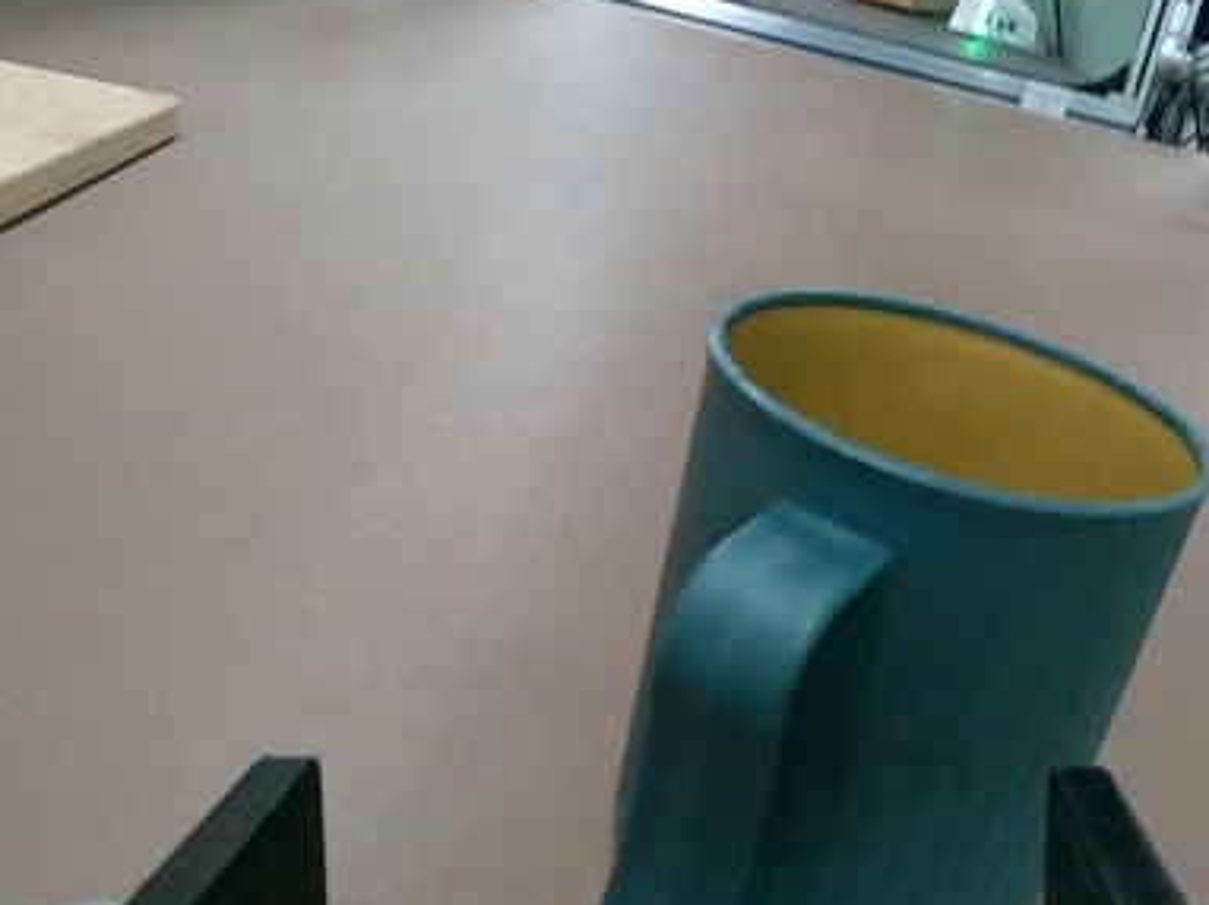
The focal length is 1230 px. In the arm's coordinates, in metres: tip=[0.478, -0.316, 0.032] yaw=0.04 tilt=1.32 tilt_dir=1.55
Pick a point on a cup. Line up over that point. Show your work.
Cup: at (903, 659)
Going straight down, the gripper lands at: (689, 787)
Offset right in the image ≈ 0.022 m
Offset up in the image ≈ -0.001 m
Image right, in the arm's axes = (cos(yaw), sin(yaw)) = (cos(0.04), sin(0.04)) = (0.999, 0.040)
Image up, in the arm's axes = (-sin(yaw), cos(yaw)) = (-0.040, 0.999)
Move = offset right × image right + offset up × image up = 0.022 × (0.999, 0.040) + (-0.001) × (-0.040, 0.999) = (0.022, 0.000) m
Target = tip + move = (0.478, -0.316) + (0.022, 0.000) = (0.500, -0.316) m
Length of the move = √(0.022² + 0.000²) = 0.022 m
Lined up before the move (within 0.02 m)? 0.022 ≥ 0.02, so no
